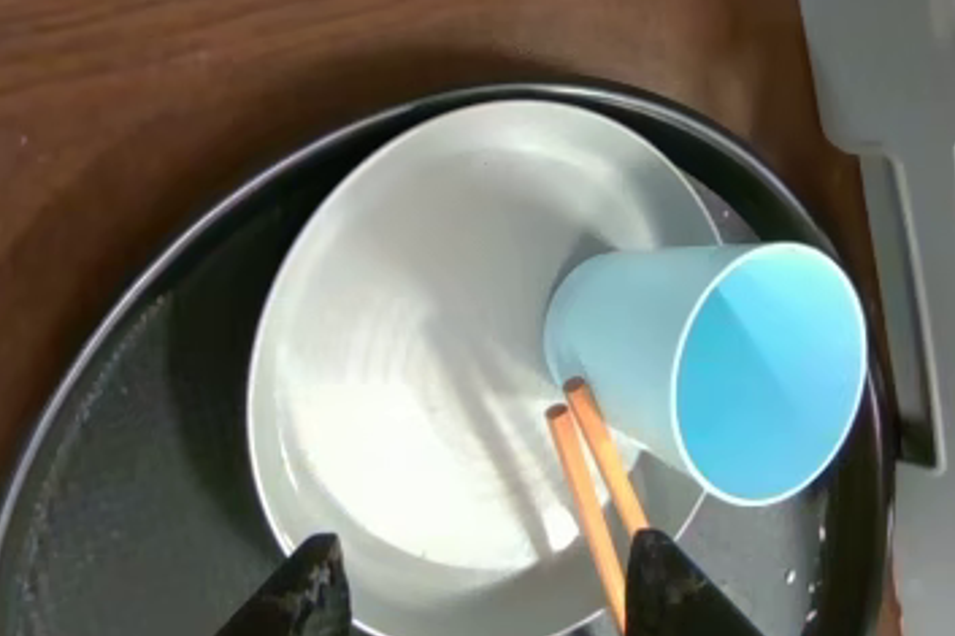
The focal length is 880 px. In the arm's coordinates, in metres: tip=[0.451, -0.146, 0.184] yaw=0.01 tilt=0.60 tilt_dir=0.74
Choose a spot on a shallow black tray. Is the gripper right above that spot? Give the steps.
Shallow black tray: at (123, 539)
Spot straight below the gripper: (203, 337)
Error right in the image ≈ -0.024 m
Error up in the image ≈ -0.060 m
Image right, in the arm's axes = (cos(yaw), sin(yaw)) = (cos(0.01), sin(0.01)) = (1.000, 0.010)
Image up, in the arm's axes = (-sin(yaw), cos(yaw)) = (-0.010, 1.000)
Move = error right * image right + error up * image up = -0.024 * (1.000, 0.010) + (-0.060) * (-0.010, 1.000) = (-0.023, -0.060) m
Target = tip + move = (0.451, -0.146) + (-0.023, -0.060) = (0.428, -0.206) m
Length of the move = sqrt((-0.023)^2 + (-0.060)^2) = 0.064 m
Lined up (within 0.02 m)? 0.064 >= 0.02, so no
